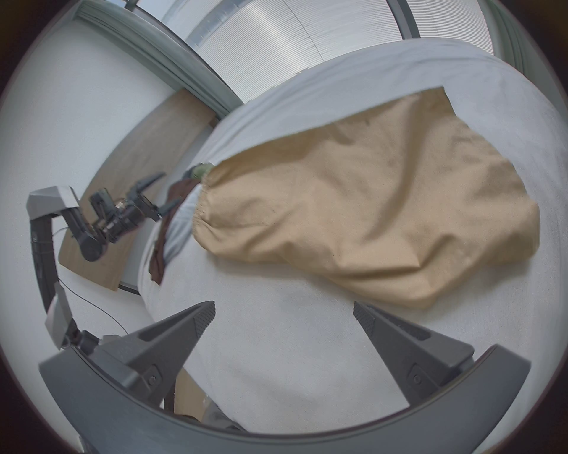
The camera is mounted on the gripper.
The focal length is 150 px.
sensor-to-spot at (243, 312) distance ... 186mm.
deeper object, the spot at (219, 305) vs the spot at (421, 236) ... The spot at (219, 305).
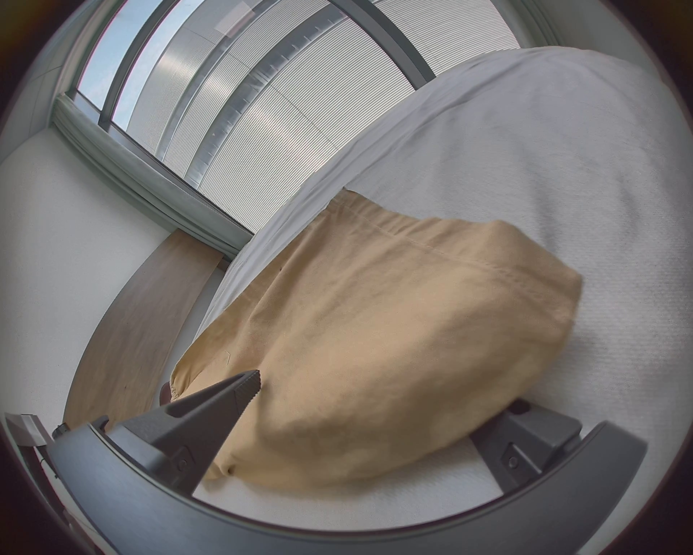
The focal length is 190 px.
sensor-to-spot at (390, 237) distance ... 124mm.
deeper object, the spot at (297, 140) vs the spot at (404, 117) ... The spot at (297, 140).
